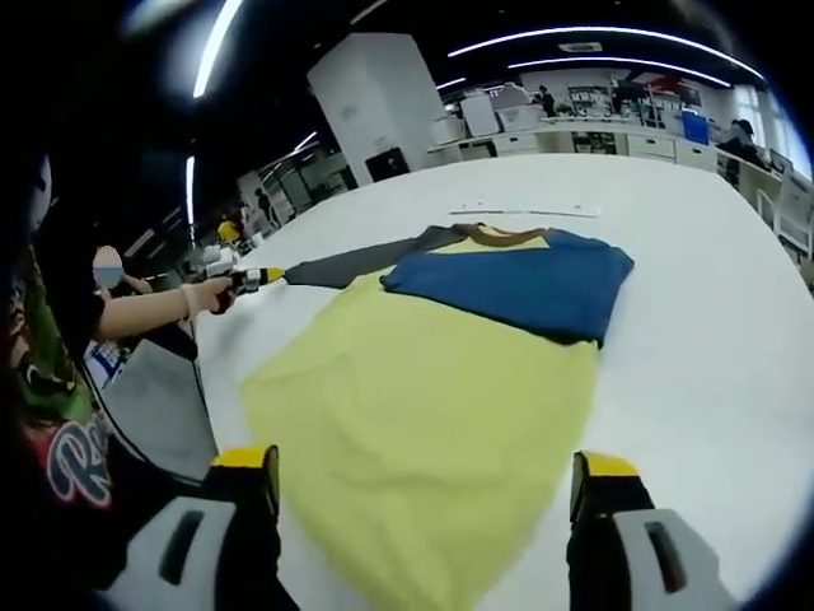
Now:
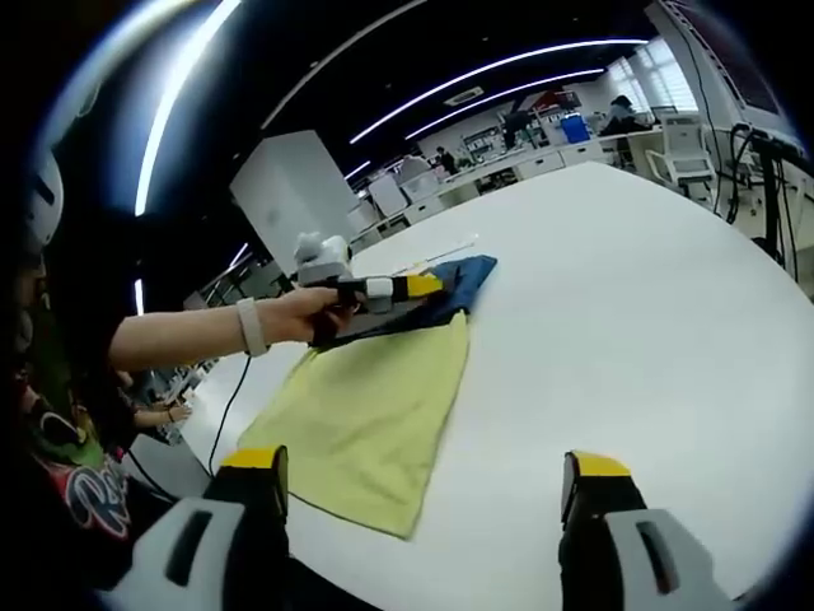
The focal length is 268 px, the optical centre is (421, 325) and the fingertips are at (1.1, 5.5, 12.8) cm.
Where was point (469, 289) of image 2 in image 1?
[605, 305]
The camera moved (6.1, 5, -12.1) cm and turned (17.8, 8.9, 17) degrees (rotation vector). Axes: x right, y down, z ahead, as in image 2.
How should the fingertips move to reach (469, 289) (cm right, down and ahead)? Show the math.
Same point in image 1: (605, 305)
Lens distortion: too large to triangulate
Depth by eye ~ 33.3 cm
Right of the camera ~ 6.2 cm
Down from the camera ~ -4.6 cm
From the fingertips = (right, down, depth) - fingertips = (6.2, -4.6, 33.3) - (1.1, 5.5, 12.8) = (5.1, -10.1, 20.5) cm
Between the fingers? no
